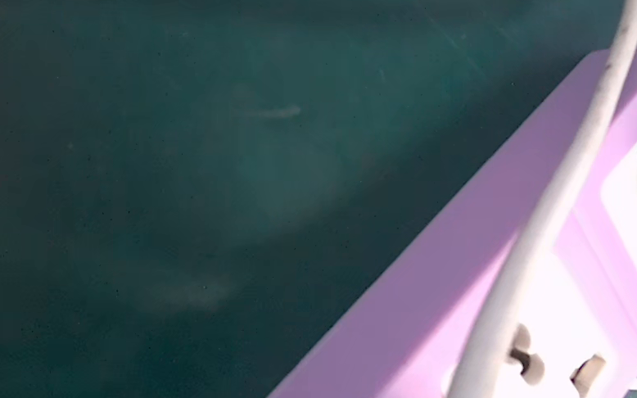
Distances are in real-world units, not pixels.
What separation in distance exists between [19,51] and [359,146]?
0.182 ft

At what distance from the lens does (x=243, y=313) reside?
11.1cm

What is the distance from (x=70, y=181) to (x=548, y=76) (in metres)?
0.101

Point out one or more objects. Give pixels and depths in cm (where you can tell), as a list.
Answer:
- white cable (467, 391)
- purple power strip (345, 391): 9.7 cm

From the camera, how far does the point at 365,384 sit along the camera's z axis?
0.308 feet

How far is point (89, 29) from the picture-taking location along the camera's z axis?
101mm

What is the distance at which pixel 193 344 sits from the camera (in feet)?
0.356

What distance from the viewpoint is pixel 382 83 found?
116mm

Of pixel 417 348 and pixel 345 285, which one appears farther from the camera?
pixel 345 285

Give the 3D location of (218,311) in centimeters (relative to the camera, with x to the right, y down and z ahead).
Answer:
(-1.7, 2.0, 10.9)

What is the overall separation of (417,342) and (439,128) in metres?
0.048

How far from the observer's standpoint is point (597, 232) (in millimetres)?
98

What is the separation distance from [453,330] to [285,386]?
3.8 centimetres

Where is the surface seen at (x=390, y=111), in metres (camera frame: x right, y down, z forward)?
(0.016, -0.017, 0.117)

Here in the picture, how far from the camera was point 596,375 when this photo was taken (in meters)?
0.101

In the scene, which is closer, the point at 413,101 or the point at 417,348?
the point at 417,348

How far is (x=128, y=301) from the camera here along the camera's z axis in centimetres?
10.5
